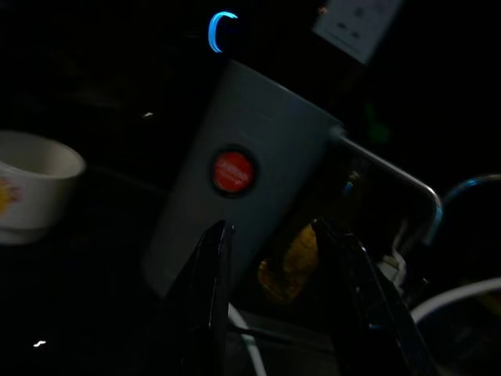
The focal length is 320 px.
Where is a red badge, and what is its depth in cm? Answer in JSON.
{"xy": [235, 169], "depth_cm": 25.7}
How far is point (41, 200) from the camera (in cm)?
28.0
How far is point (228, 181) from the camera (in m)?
0.261
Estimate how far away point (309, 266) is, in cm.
39.4
